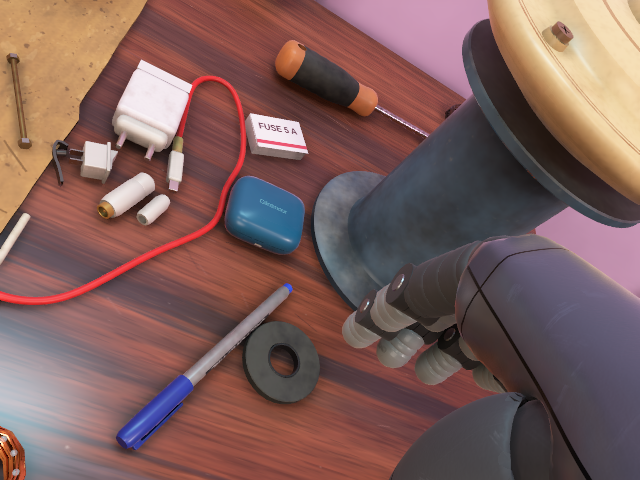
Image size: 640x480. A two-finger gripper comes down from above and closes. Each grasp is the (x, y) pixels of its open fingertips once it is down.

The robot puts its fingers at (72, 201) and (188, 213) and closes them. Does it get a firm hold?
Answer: Yes

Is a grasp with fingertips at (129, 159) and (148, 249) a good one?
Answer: No

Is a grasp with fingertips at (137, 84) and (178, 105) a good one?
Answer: No

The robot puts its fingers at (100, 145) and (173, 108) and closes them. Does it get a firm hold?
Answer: No

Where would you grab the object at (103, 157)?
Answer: [[97, 104], [182, 154]]

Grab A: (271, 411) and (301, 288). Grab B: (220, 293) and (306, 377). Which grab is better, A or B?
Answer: A

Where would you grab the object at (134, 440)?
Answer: [[235, 310], [315, 403]]

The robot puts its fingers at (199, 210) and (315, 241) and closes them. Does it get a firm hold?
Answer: Yes

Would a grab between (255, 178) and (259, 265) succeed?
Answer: Yes

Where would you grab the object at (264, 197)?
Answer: [[210, 199], [307, 240]]

